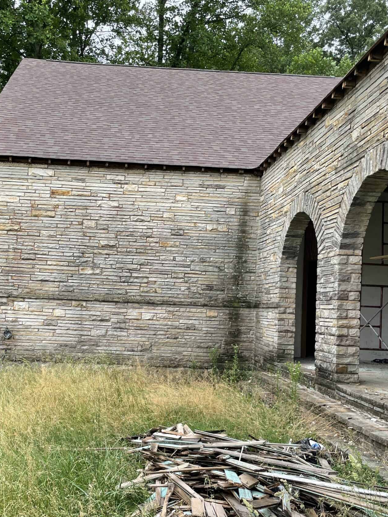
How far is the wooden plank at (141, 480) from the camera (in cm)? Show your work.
Endpoints: (117, 487), (162, 474)
Real size ~ 40.3 cm
Size in pixels = sqrt((162 - 117)**2 + (487 - 474)**2) = 47 px
Focal length ~ 480 px
Depth = focal length * real size / size in pixels = 480 * 40.3 / 47 = 411.6 cm
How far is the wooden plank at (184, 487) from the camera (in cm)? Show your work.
Endpoints: (169, 473), (203, 501)
Real size ~ 35.3 cm
Size in pixels = sqrt((203 - 169)**2 + (501 - 473)**2) = 44 px
Depth = focal length * real size / size in pixels = 480 * 35.3 / 44 = 385.1 cm
